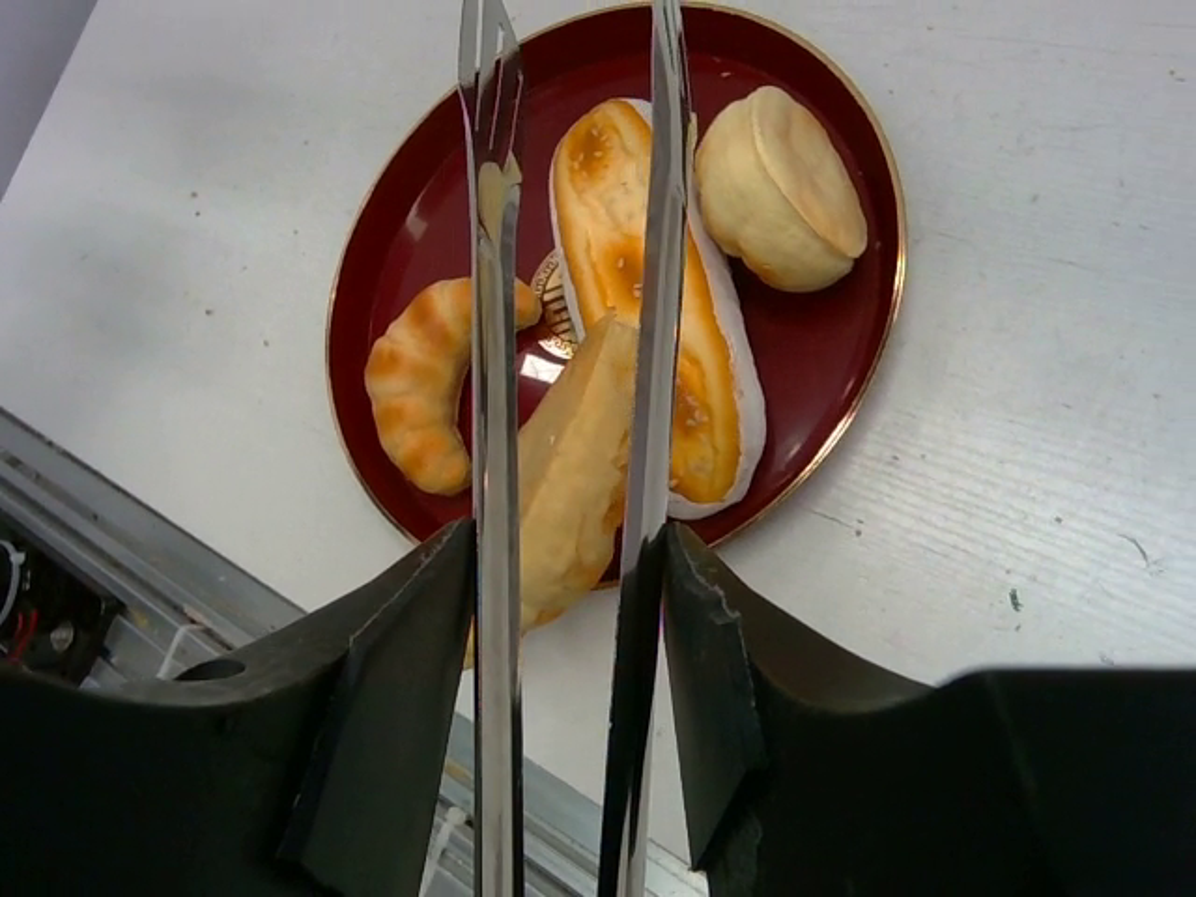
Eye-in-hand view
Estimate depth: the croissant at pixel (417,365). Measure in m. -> approx. 0.366 m
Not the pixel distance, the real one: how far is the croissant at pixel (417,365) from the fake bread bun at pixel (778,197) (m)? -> approx. 0.190 m
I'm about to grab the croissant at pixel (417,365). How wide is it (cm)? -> approx. 4.8 cm
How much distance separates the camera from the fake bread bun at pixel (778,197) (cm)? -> approx. 27.1 cm
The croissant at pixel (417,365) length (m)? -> approx. 0.098 m
